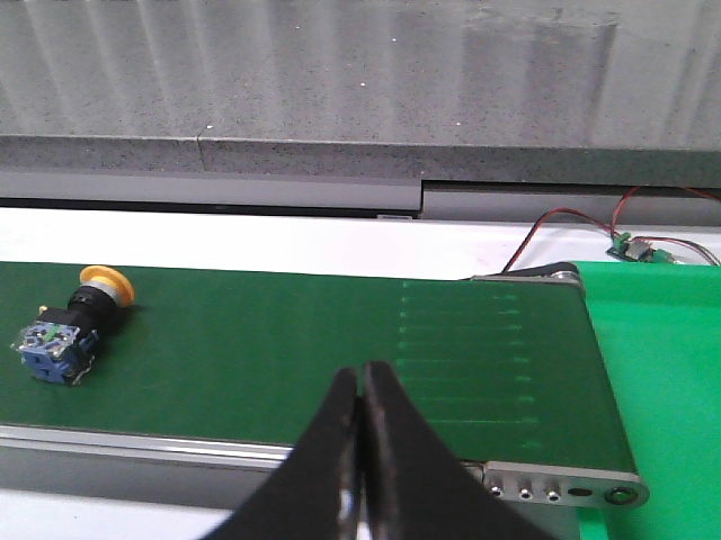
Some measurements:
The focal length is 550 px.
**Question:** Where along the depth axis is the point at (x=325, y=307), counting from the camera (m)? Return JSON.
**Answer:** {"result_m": 0.395}

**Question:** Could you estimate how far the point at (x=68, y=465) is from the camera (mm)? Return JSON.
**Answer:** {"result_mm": 339}

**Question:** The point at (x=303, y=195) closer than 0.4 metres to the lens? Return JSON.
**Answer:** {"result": false}

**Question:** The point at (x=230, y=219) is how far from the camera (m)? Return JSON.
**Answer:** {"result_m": 0.614}

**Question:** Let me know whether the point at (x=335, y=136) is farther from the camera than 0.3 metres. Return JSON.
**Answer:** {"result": true}

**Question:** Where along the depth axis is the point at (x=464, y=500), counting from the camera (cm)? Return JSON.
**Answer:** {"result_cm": 6.7}

